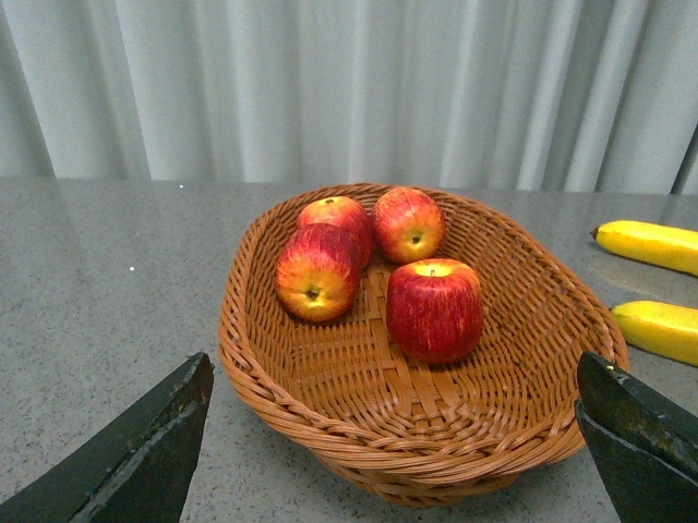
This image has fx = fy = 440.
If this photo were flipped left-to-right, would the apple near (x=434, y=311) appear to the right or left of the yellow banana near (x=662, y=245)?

right

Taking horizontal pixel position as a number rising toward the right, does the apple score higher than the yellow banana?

no

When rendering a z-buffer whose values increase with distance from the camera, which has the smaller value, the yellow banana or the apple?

the apple

